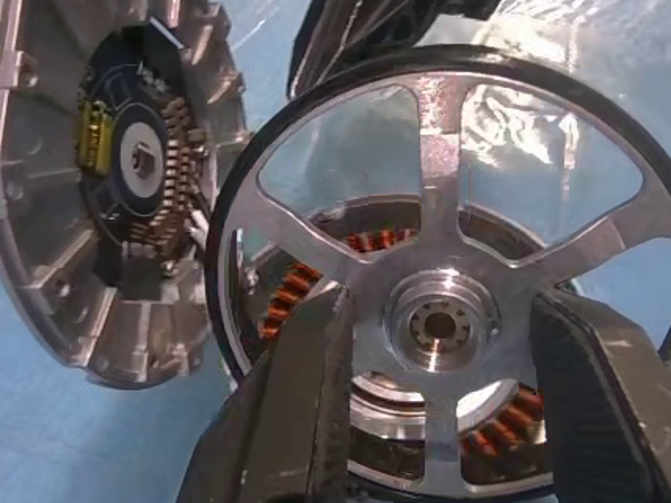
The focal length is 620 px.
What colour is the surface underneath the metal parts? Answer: Light blue.
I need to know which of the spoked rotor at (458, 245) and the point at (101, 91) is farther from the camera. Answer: point at (101, 91)
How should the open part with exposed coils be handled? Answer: Hold its outer casing and avoid touching the coils.
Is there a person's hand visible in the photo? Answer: No, none is visible.
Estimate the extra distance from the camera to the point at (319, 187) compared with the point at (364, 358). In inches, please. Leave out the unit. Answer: 5.8
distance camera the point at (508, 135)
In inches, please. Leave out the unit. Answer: 10.4
